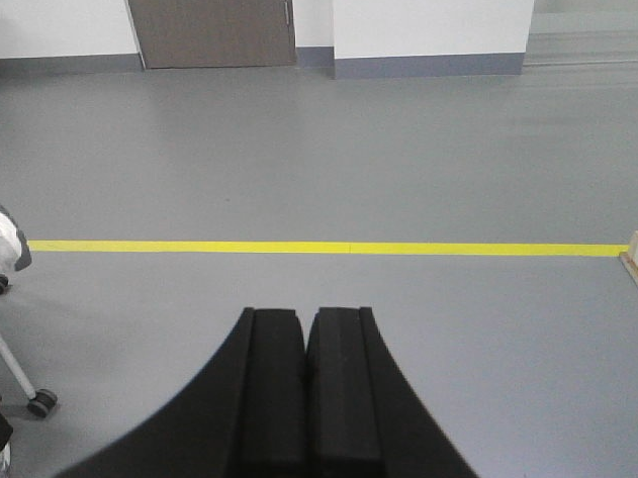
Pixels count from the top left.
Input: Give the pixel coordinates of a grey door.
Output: (210, 29)
